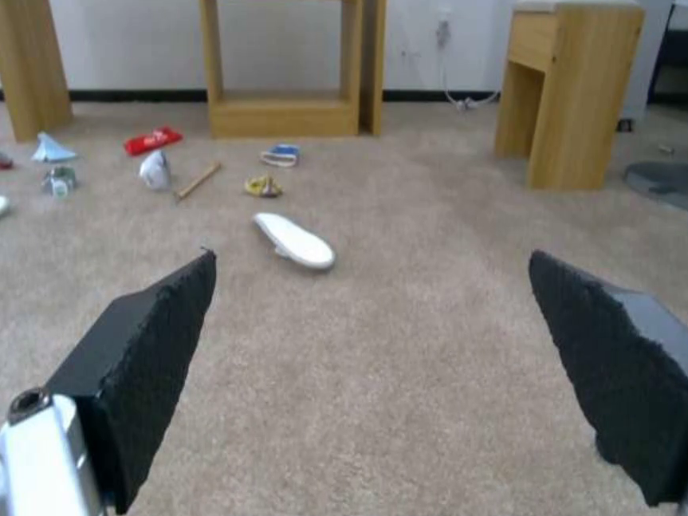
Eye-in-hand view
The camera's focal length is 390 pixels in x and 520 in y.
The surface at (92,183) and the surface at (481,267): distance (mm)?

1087 mm

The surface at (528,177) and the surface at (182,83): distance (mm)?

1719 mm

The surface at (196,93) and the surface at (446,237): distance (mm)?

1634 mm

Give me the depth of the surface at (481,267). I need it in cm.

80.8 cm

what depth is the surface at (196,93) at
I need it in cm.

201.7 cm

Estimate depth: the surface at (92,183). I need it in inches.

43.4 in

